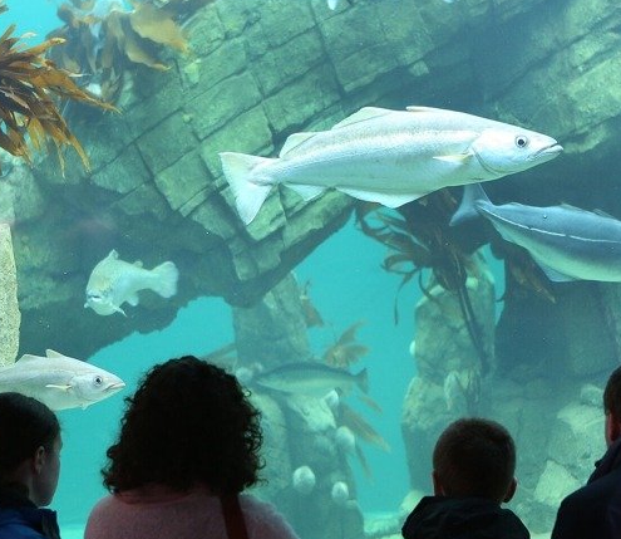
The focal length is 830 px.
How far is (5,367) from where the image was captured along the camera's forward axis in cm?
563

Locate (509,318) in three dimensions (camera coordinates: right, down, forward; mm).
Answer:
(2477, 605, 10117)

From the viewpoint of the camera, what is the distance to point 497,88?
370 inches

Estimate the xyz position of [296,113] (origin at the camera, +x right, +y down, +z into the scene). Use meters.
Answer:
(-0.12, -1.60, 8.83)

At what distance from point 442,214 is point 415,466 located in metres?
3.66

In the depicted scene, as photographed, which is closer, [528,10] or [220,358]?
[528,10]

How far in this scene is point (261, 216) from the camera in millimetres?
8935

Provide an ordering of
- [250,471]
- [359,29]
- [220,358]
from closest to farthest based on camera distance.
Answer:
[250,471] < [359,29] < [220,358]

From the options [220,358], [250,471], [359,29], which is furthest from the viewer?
[220,358]

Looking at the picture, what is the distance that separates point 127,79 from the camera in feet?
29.3

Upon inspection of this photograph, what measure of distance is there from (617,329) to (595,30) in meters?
3.36

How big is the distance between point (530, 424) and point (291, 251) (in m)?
3.53

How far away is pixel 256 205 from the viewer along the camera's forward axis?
541 centimetres

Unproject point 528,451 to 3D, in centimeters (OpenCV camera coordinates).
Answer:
(261, 218, 964)

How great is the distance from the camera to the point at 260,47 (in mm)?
8787

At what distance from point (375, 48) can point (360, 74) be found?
0.31 metres

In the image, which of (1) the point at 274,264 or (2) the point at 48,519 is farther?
(1) the point at 274,264

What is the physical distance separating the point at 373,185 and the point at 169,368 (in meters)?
3.50

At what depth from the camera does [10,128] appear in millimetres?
6737

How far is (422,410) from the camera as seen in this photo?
10.9m

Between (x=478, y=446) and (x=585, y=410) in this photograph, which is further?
(x=585, y=410)

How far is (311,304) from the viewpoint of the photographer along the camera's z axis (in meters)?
12.5

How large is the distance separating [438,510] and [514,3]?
836 centimetres
